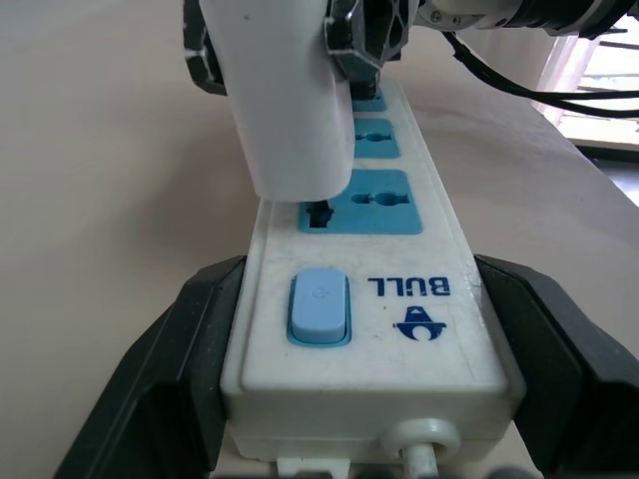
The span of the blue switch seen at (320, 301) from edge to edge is 1.2 centimetres.
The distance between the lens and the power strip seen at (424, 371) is 7.3 centimetres.
